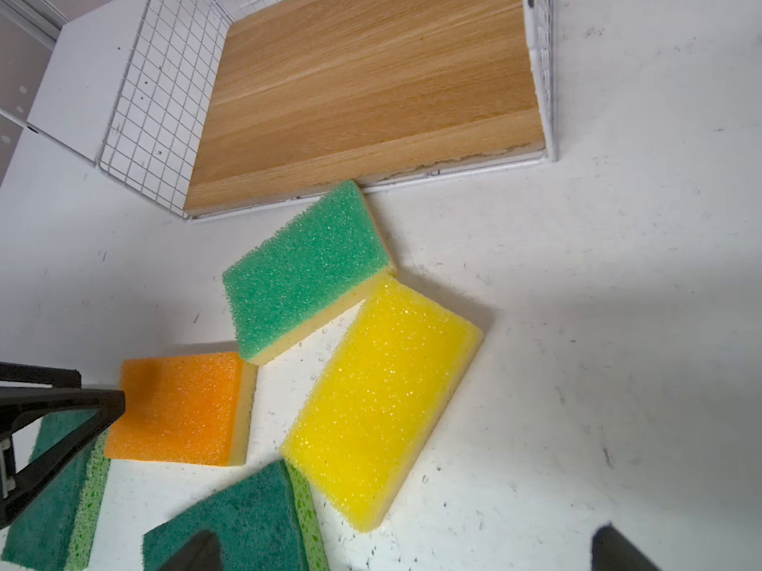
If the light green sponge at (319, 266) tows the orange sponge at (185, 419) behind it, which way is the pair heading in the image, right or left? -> right
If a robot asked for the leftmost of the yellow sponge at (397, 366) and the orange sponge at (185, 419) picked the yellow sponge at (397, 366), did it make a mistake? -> yes
